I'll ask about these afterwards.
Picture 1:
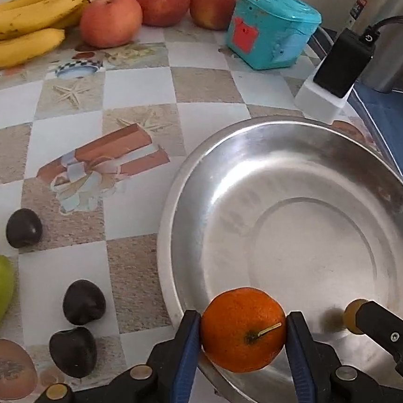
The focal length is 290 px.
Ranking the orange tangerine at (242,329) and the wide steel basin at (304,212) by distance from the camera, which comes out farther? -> In terms of distance to the camera, between the orange tangerine at (242,329) and the wide steel basin at (304,212) the larger belongs to the wide steel basin.
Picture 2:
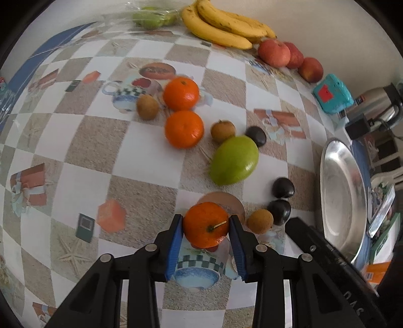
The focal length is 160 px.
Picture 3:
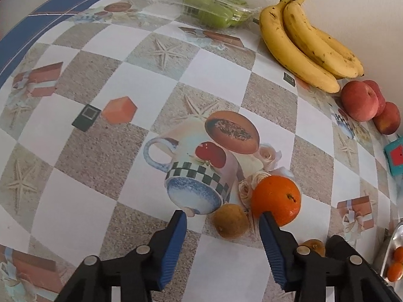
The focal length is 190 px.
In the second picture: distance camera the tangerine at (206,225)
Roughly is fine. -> The camera's distance to the tangerine at (206,225) comes out to 11 cm.
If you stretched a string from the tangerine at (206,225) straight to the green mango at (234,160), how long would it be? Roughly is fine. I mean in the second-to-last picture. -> The 3D distance between the tangerine at (206,225) and the green mango at (234,160) comes to 6 cm.
